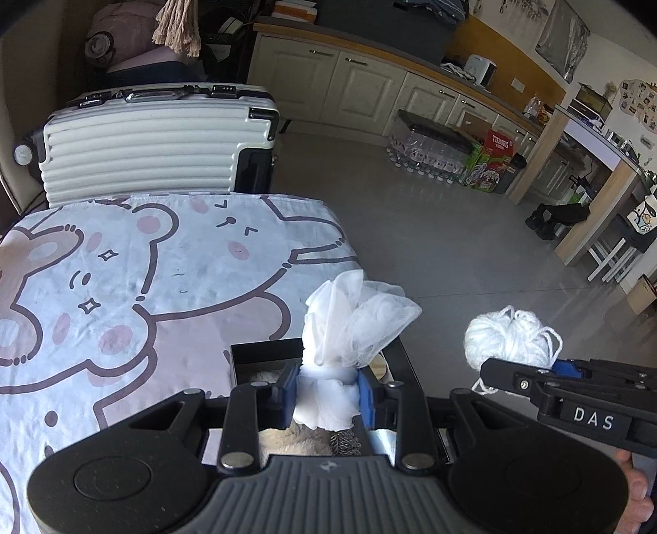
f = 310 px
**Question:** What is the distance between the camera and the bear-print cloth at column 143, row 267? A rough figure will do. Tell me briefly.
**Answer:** 403 millimetres, roughly.

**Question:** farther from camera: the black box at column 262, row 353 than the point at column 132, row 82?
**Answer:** no

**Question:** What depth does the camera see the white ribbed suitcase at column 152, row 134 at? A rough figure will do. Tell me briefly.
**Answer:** About 414 millimetres.

